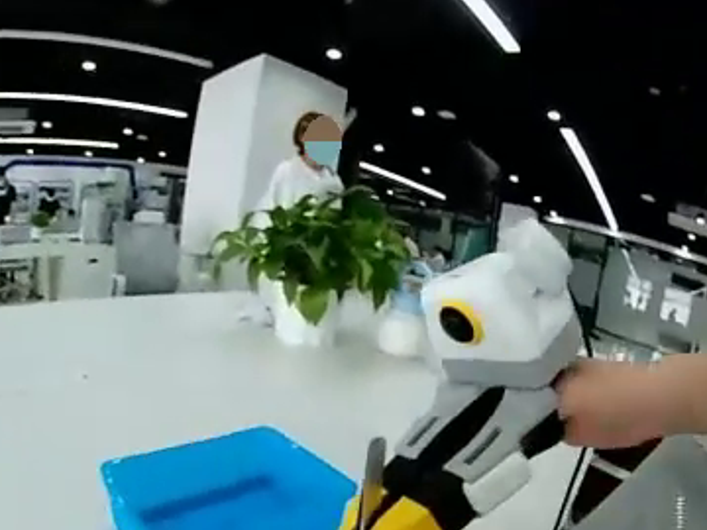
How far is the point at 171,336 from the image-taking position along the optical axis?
75.4 centimetres

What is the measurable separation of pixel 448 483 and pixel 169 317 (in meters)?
0.88

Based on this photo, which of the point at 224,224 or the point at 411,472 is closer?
the point at 411,472

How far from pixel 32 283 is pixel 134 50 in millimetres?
2476

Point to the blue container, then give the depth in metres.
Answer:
[228, 509], 0.289 metres

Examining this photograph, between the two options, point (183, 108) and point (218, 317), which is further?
point (183, 108)

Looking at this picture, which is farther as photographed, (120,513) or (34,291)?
(34,291)

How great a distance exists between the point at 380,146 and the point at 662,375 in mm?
4938

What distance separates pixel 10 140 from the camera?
3.51 metres

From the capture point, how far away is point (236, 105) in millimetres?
3095

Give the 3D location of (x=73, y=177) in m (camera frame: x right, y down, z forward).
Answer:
(-3.174, -1.222, 3.997)

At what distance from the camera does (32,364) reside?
0.49 m

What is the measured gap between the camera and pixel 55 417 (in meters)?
0.37

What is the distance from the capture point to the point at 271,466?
0.35 m

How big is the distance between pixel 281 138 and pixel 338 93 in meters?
0.76

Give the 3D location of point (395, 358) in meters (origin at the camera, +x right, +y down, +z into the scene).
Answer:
(0.091, 0.195, 0.857)

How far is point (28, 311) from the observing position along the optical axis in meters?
0.77

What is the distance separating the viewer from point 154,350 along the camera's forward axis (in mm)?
657
